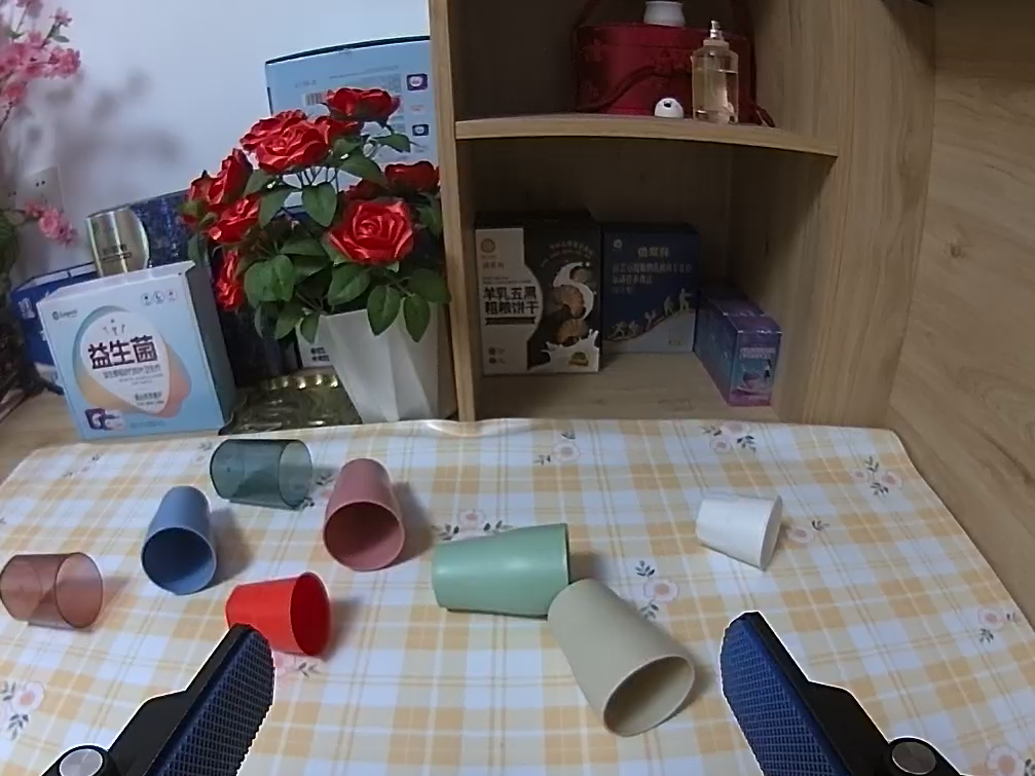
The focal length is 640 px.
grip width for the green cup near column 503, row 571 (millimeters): 65
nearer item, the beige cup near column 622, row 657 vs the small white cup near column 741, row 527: beige cup
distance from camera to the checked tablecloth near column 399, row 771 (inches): 15
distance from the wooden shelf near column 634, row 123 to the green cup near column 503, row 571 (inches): 18
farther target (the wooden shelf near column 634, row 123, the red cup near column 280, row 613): wooden shelf
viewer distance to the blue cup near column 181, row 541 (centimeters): 56
